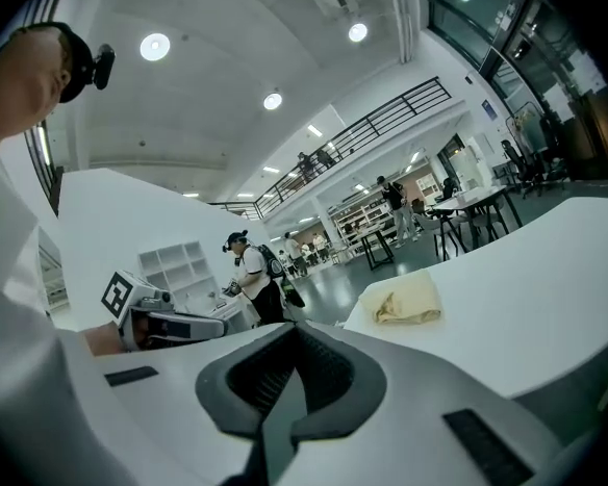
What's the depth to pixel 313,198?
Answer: about 512.2 centimetres
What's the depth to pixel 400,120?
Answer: about 352.1 centimetres
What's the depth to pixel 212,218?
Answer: about 290.6 centimetres
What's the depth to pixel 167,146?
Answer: about 385.6 centimetres
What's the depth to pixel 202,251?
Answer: about 235.9 centimetres
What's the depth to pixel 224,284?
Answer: about 251.5 centimetres
